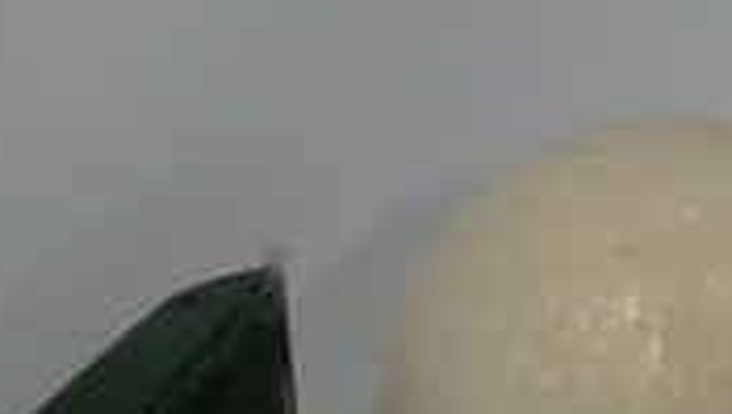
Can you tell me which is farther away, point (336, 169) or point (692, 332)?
point (336, 169)
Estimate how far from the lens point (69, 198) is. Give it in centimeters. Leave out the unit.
15
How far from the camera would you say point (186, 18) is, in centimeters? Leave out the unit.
17
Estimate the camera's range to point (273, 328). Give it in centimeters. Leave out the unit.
9
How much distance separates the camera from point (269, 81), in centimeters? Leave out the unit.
16
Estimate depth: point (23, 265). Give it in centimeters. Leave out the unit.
15
